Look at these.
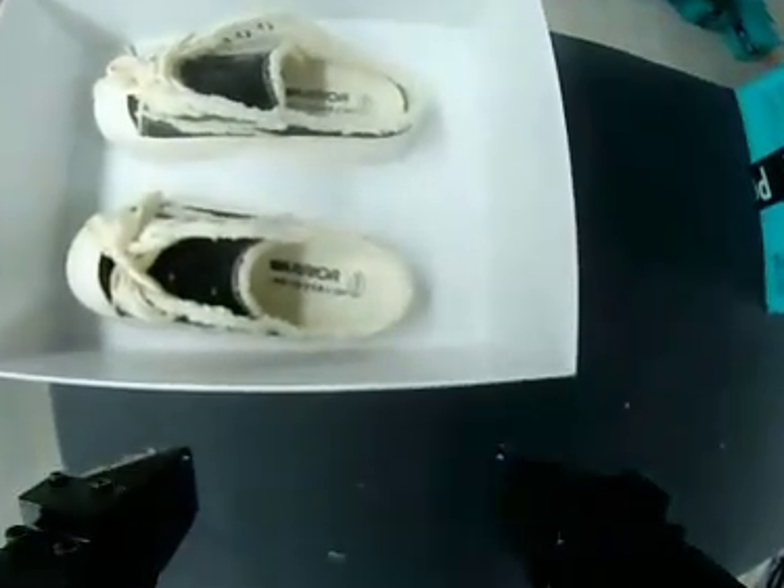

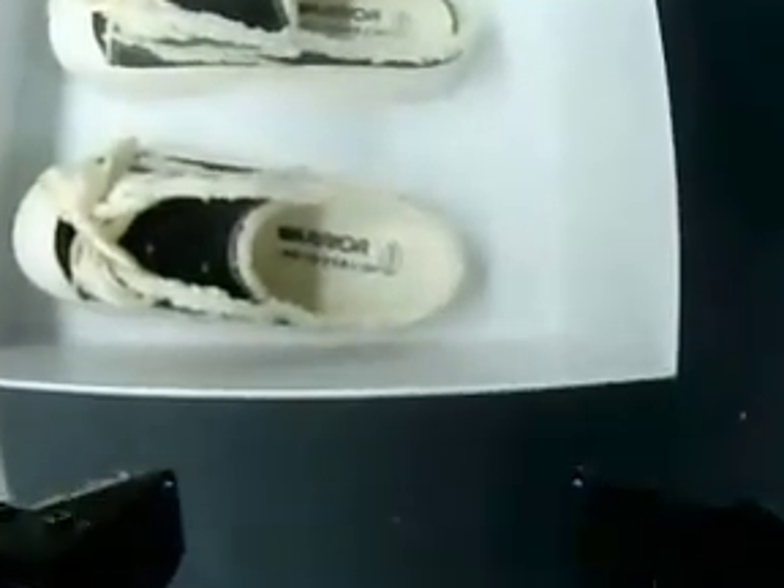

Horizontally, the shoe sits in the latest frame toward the left.
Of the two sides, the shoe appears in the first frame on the left.
